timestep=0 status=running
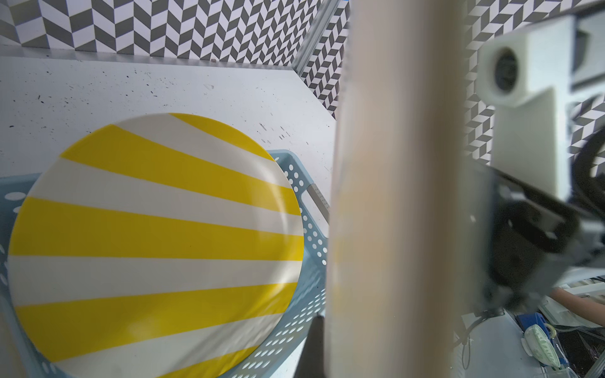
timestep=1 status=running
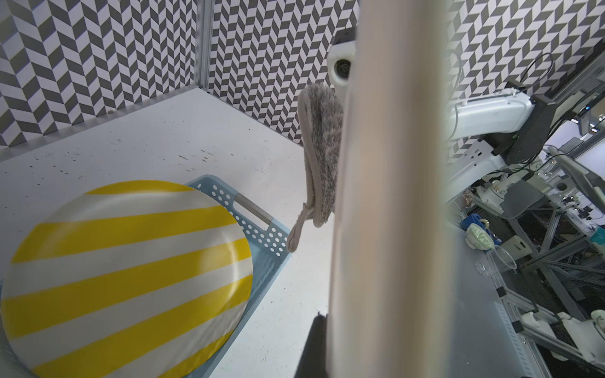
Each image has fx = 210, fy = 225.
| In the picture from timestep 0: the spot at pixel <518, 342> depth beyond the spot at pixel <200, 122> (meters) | 0.40 |
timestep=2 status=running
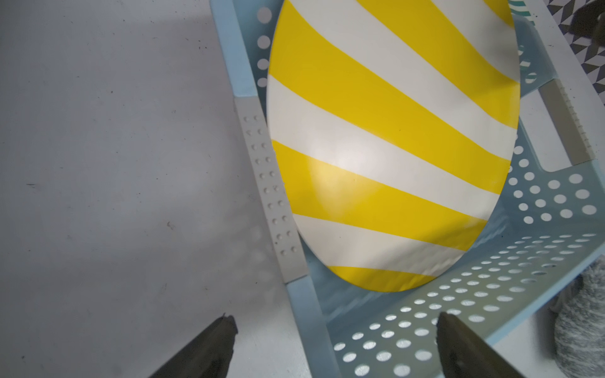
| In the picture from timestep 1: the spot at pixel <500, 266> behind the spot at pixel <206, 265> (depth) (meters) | 0.37 |
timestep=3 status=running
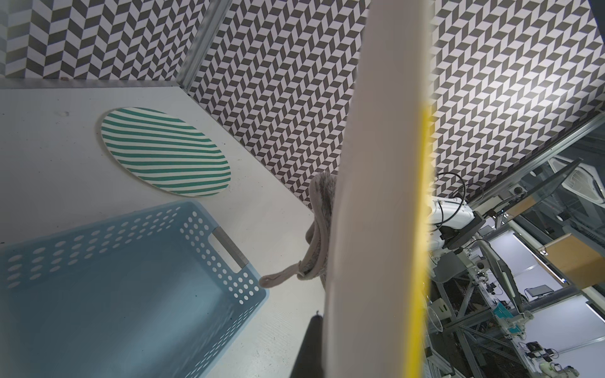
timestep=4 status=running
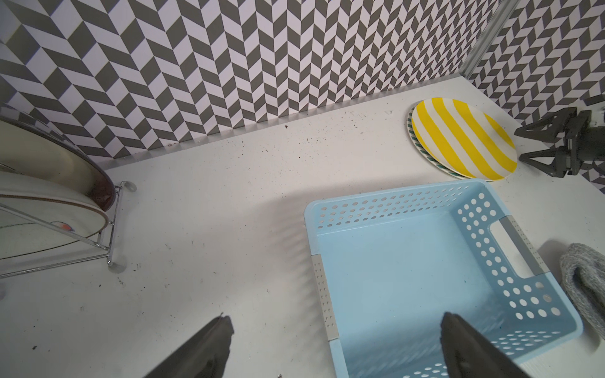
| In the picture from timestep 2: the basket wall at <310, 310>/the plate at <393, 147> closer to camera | basket wall |
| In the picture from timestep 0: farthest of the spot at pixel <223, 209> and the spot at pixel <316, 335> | spot at pixel <223, 209> |
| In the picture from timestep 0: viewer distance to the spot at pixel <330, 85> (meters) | 0.70 |
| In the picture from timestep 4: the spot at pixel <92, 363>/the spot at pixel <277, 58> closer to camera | spot at pixel <92, 363> |
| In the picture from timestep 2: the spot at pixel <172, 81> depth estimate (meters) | 0.17 |
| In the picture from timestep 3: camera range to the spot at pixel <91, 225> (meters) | 0.25 |
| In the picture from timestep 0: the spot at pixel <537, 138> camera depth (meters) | 0.12 |
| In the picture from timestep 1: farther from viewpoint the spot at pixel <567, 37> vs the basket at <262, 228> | spot at pixel <567, 37> |
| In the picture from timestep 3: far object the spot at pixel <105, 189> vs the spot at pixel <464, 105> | spot at pixel <464, 105> |
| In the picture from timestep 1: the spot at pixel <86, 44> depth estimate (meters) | 0.40 |
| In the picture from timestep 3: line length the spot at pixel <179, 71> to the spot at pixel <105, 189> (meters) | 0.47 |
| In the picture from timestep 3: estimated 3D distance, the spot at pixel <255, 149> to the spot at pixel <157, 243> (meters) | 0.50 |
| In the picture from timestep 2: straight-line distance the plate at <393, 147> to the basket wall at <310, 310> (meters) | 0.13 |
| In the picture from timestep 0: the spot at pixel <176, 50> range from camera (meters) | 0.41 |
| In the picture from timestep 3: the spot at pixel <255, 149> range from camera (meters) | 0.79 |
